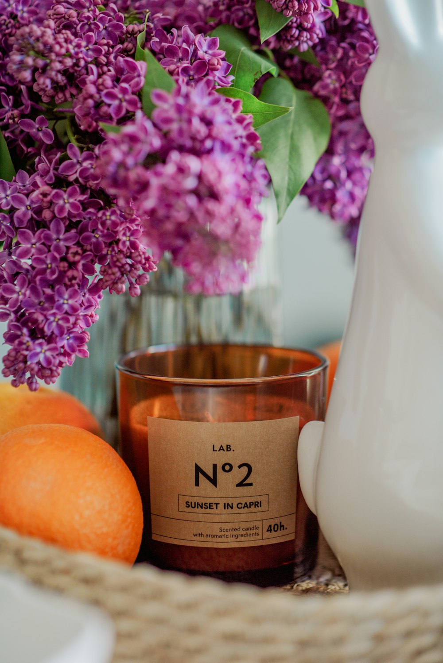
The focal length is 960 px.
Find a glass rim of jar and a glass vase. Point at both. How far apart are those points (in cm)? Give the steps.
Glass rim of jar: pixel (220, 380), depth ≈ 37.5 cm
Glass vase: pixel (176, 323), depth ≈ 53.4 cm
Offset across the image ≈ 3.5 cm
Depth offset = 53.4 − 37.5 = 15.9 cm
Distance = √(offset across the image² + depth offset²) = √(3.5² + 15.9²) = 16.3 cm
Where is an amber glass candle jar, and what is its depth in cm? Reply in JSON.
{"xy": [222, 456], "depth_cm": 36.8}
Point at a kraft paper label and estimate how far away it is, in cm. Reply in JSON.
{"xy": [223, 481], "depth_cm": 36.9}
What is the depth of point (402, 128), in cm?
33.1
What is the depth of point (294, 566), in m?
0.392
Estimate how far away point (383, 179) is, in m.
0.337
